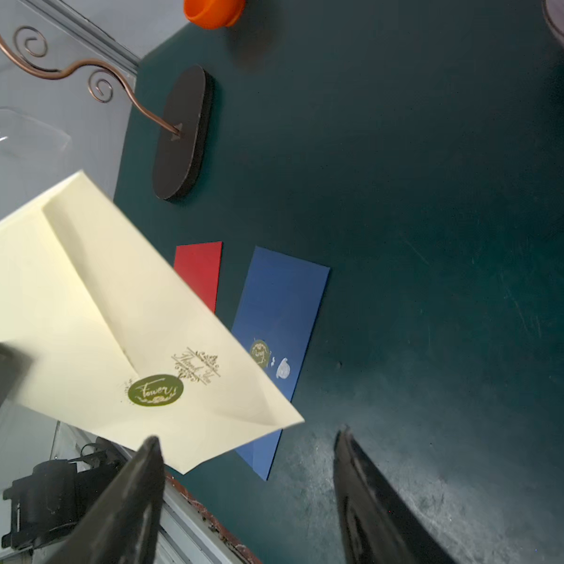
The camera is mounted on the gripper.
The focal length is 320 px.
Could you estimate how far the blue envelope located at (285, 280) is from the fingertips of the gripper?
11 in
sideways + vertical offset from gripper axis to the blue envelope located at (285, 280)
right: 2 in / down: 3 in
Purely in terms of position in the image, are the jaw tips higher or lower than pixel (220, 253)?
lower
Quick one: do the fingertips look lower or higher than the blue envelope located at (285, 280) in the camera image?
lower
